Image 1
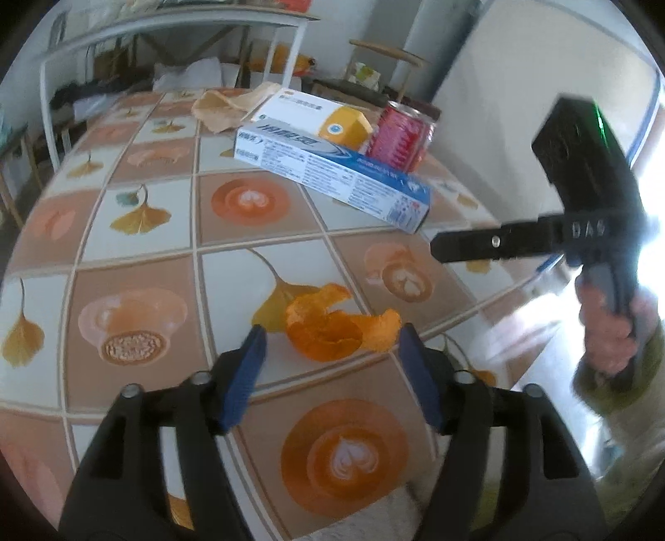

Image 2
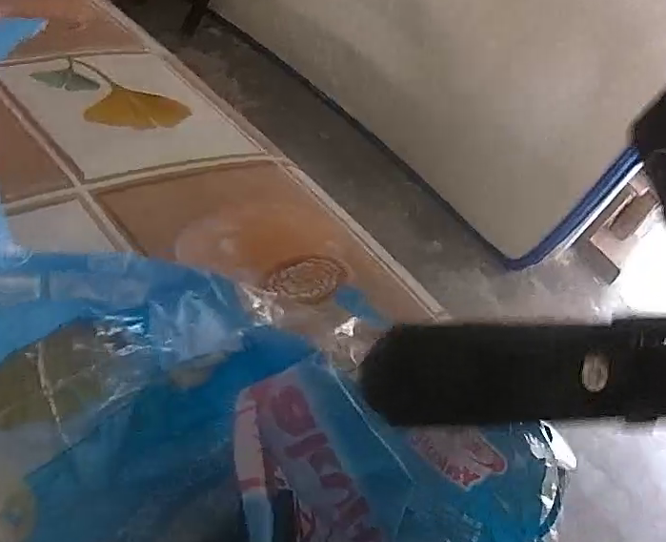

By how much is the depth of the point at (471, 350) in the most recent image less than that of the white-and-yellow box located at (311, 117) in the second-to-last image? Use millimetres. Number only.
177
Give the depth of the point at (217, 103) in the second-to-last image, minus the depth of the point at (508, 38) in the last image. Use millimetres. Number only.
-1116
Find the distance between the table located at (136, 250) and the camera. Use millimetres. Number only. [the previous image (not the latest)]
138
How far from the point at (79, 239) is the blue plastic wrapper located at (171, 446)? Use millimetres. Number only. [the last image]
68
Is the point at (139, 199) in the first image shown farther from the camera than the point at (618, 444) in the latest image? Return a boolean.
False
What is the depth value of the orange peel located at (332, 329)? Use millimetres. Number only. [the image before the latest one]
123
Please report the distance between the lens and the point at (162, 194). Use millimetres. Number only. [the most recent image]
178
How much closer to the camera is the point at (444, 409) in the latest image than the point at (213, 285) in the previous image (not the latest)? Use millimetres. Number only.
61
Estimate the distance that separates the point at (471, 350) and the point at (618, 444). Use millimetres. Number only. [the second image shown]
1460
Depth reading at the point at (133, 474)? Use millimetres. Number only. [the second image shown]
103
